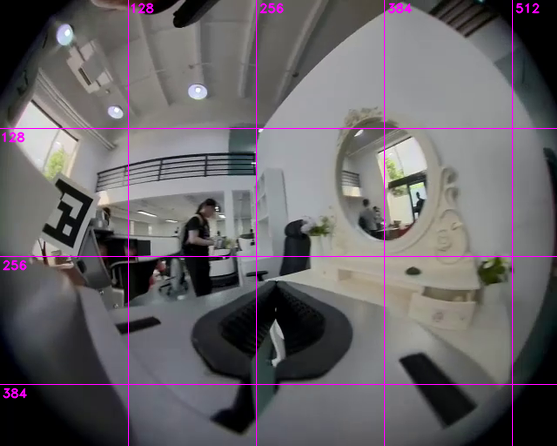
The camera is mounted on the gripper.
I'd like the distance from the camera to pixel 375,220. Close to 0.56 m.
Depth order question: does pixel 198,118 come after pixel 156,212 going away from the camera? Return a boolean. False
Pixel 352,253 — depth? Its depth is about 0.65 m.
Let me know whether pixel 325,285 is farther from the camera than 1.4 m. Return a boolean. False
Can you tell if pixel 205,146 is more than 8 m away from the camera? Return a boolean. False
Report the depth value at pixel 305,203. Close to 1.22 m.
